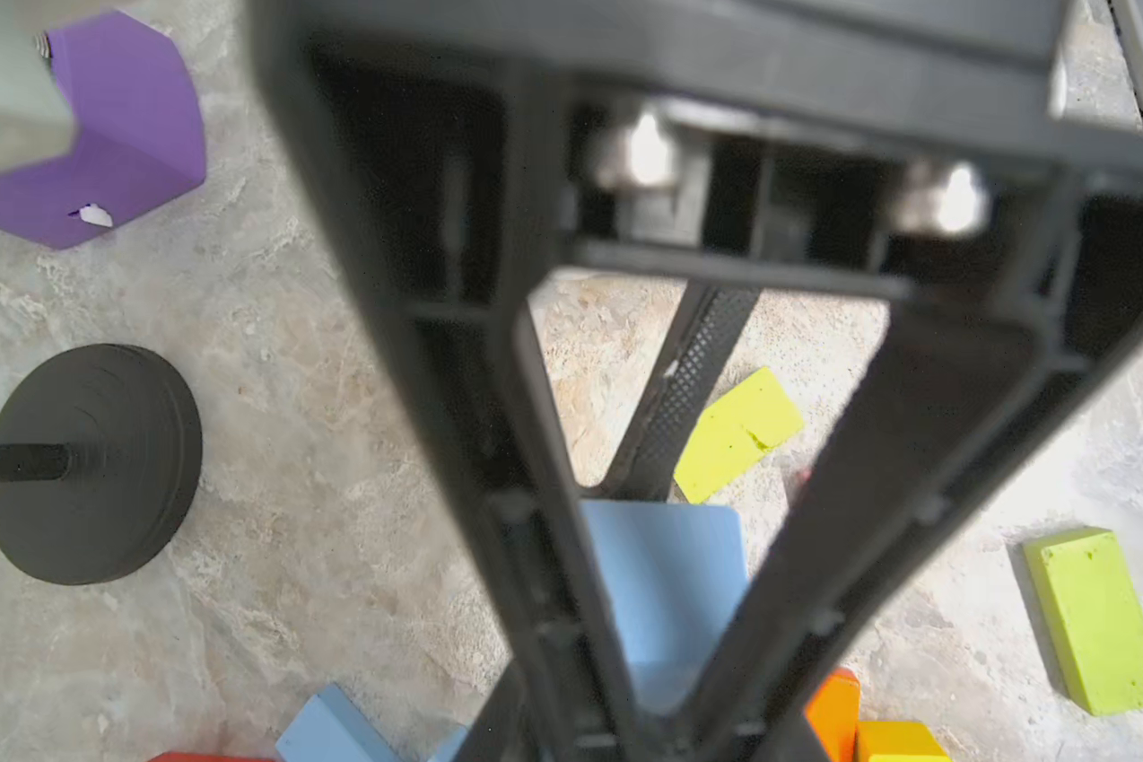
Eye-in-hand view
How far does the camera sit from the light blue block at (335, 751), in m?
About 0.255 m from the camera.
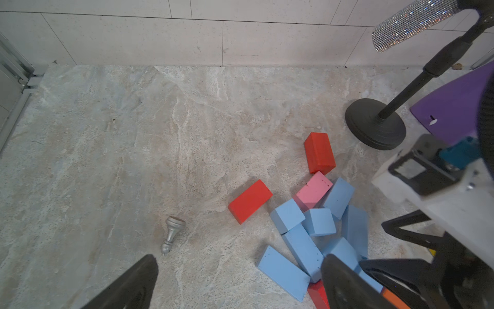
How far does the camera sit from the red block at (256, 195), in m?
About 0.239 m from the camera.
